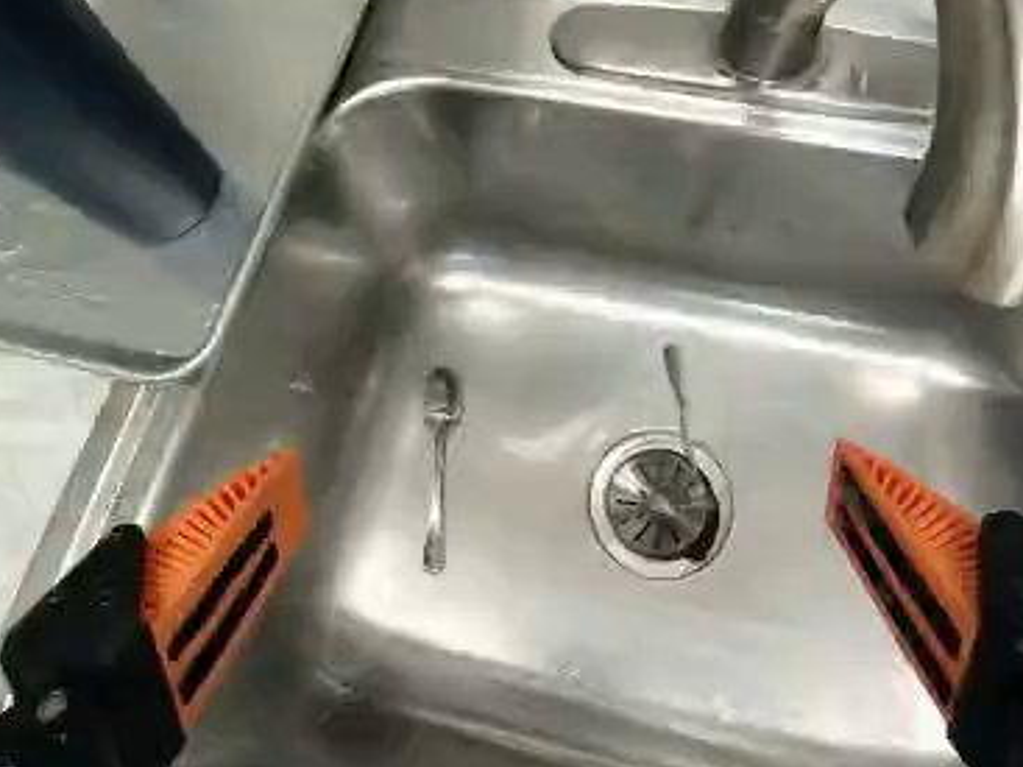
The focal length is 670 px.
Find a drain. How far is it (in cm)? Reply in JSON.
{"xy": [662, 517], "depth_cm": 53.9}
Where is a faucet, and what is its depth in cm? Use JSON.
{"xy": [1016, 191], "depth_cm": 17.0}
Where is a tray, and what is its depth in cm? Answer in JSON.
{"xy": [235, 1], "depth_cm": 45.5}
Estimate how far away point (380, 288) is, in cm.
54.8
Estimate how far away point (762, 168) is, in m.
0.432
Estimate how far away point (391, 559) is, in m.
0.524
